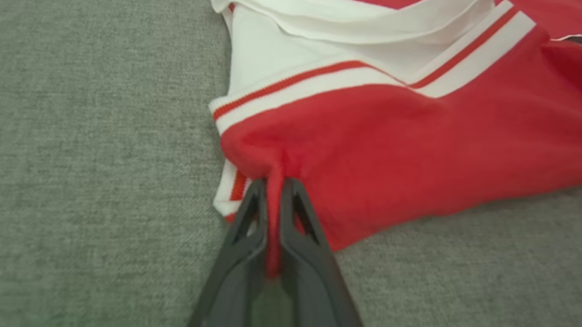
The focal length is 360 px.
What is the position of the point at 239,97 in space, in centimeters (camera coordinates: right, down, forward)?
(-1.7, -2.1, 11.3)

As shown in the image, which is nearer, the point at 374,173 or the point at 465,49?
the point at 374,173

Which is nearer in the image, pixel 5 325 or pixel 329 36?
pixel 5 325

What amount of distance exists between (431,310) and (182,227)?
72mm

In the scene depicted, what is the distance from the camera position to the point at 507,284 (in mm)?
107

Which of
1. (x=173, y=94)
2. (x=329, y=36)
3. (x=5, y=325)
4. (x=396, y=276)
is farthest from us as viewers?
(x=329, y=36)

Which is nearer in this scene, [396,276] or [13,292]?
[13,292]

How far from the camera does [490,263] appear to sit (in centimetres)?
11.0

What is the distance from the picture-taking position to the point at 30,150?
0.096 metres

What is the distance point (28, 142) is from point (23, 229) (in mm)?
29

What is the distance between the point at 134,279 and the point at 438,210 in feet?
0.302

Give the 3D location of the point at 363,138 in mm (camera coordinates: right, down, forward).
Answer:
(23, -8, 117)

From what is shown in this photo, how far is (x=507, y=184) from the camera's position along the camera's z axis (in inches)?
4.83

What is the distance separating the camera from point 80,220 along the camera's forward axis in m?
0.088

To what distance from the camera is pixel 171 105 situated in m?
0.119

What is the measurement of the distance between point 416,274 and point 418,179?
0.030 m

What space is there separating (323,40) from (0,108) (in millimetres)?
118

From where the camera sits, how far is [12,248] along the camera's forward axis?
3.13 inches

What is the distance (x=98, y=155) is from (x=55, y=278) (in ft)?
0.122

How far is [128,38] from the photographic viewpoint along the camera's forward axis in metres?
0.137

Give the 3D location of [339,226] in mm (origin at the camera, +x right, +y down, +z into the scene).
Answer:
(14, 18, 103)

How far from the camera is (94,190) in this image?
0.094m

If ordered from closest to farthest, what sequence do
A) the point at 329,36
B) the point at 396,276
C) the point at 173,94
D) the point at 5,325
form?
the point at 5,325
the point at 396,276
the point at 173,94
the point at 329,36
